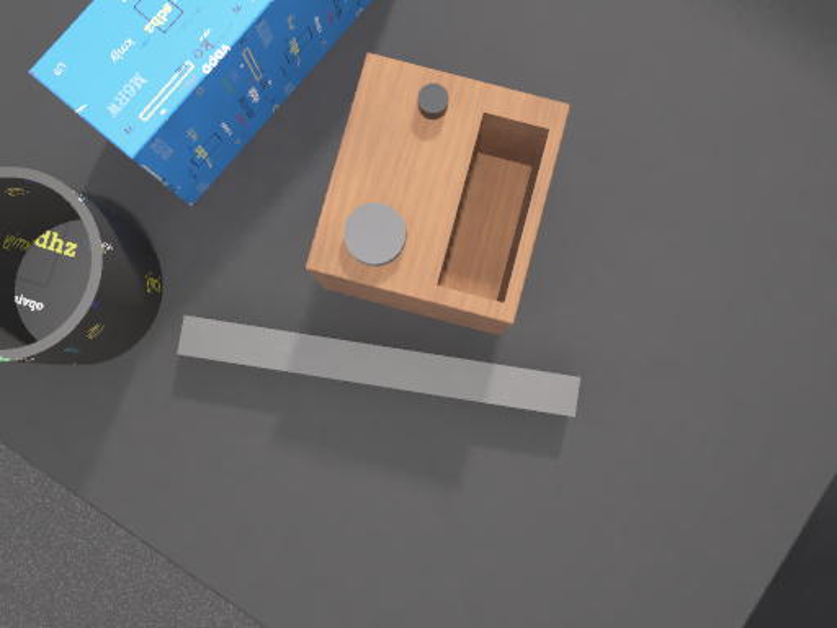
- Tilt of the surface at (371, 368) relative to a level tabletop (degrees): 0
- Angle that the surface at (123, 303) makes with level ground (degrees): 90
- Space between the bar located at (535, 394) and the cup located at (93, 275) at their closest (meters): 0.020
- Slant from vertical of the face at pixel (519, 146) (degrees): 0
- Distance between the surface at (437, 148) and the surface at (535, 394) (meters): 0.139
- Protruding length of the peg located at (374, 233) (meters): 0.008
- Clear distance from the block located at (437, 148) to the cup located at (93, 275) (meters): 0.090
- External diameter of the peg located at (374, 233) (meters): 0.029
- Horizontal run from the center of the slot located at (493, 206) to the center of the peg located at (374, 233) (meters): 0.058
